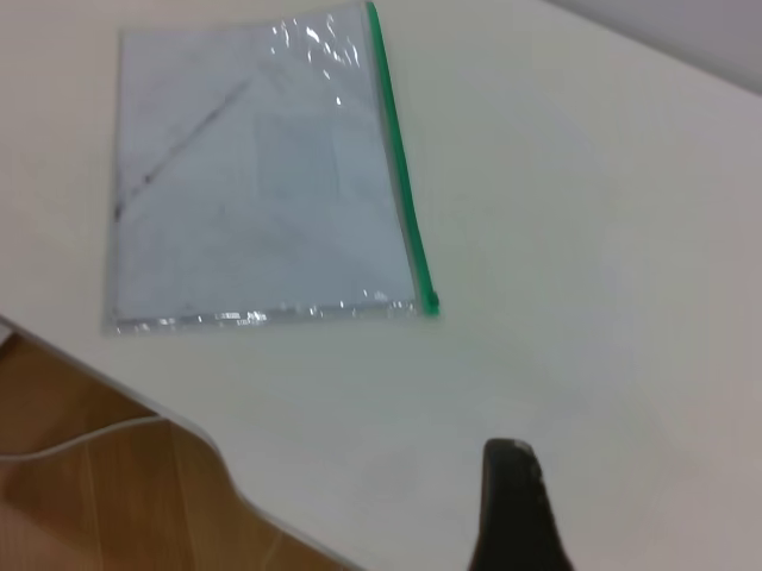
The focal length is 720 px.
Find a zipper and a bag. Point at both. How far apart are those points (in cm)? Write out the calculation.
Zipper: pixel (399, 179), depth ≈ 60.3 cm
Bag: pixel (256, 179), depth ≈ 58.5 cm
Offset in the image plane ≈ 11.6 cm
Depth offset = 60.3 - 58.5 = 1.8 cm
Distance = √(offset in the image plane² + depth offset²) = √(11.6² + 1.8²) = 11.7 cm
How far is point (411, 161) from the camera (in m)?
0.617
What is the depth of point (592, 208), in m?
0.614
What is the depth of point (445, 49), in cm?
69.5
